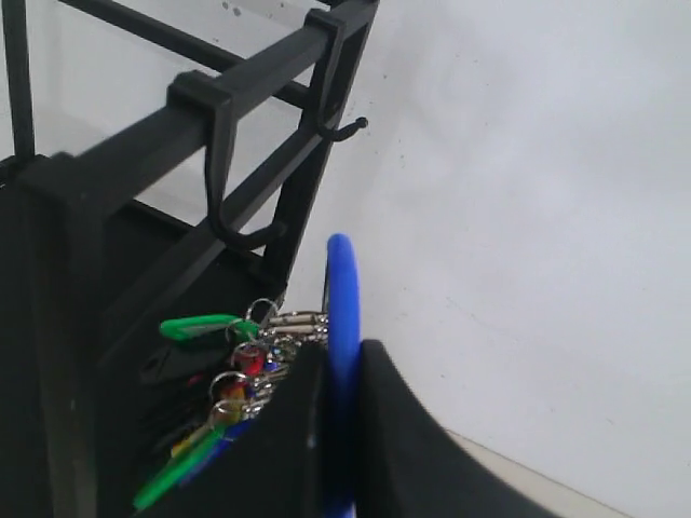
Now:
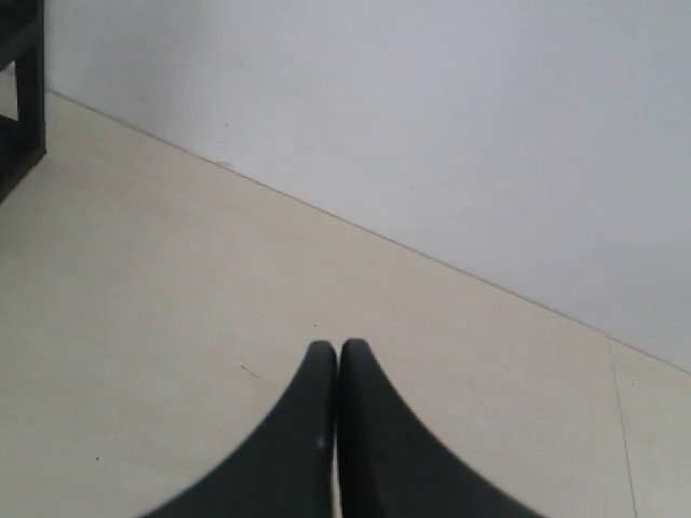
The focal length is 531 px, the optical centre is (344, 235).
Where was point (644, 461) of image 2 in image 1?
out of view
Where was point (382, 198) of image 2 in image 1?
[653, 466]
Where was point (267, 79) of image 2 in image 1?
[518, 326]
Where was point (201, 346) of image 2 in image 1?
out of view
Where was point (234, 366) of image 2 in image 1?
out of view
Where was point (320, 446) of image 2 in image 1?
on the gripper
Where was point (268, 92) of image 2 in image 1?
[516, 339]
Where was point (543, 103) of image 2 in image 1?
out of view
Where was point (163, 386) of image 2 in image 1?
out of view
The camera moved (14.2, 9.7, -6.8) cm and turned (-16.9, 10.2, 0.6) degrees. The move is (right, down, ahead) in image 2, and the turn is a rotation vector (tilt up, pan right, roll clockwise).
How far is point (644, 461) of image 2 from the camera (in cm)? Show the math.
Same point in image 1: out of view, so can't triangulate
Depth ~ 65.2 cm
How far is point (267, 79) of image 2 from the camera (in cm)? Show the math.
Same point in image 1: (518, 326)
Lens distortion: small
Without the rotation = (518, 326) rotated by (16.9, -10.2, -0.6) degrees = (417, 166)
Disparity in x = 417 - 267 = 150 px
Pixels from centre = 417 - 344 = 73 px
Depth = (focal length * move right - pixels from centre * move ahead) / disparity = (531 * 14.2 - 73 * (-6.8)) / 150 = (7540.2 - (-496.4)) / 150 = 8036.6 / 150 = 53.6 cm
